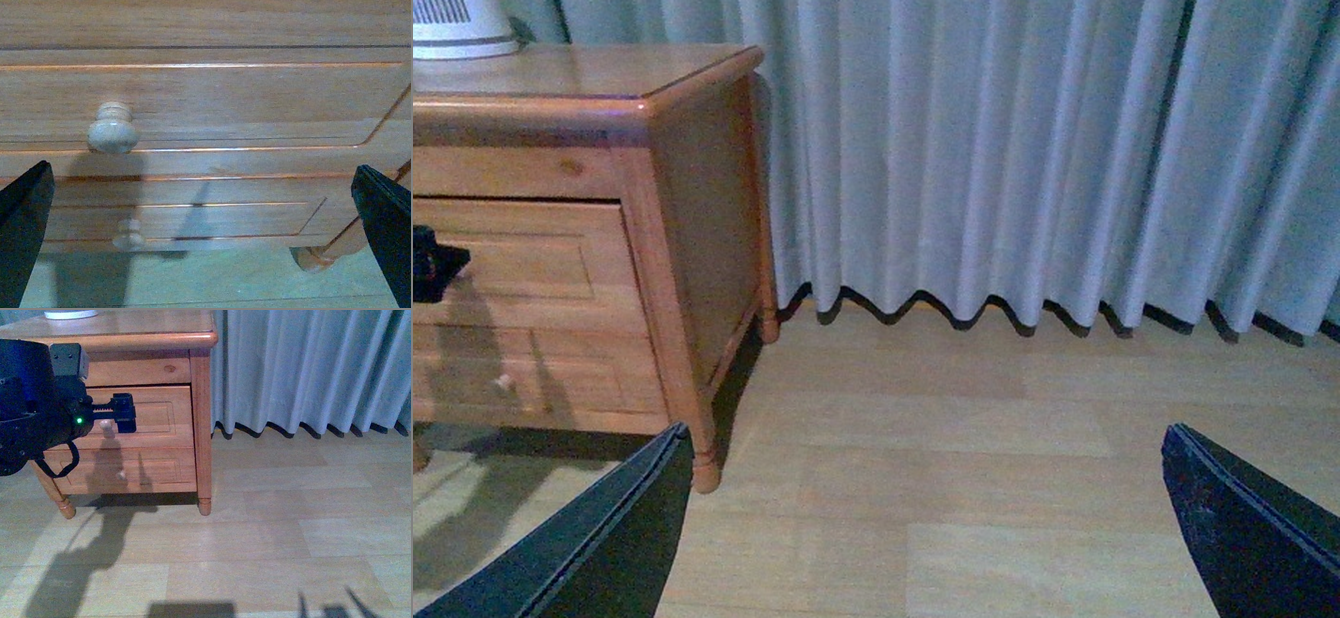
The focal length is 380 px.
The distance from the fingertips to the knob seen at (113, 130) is 2.3 in.
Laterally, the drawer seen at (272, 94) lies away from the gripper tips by 1.4 in to the right.
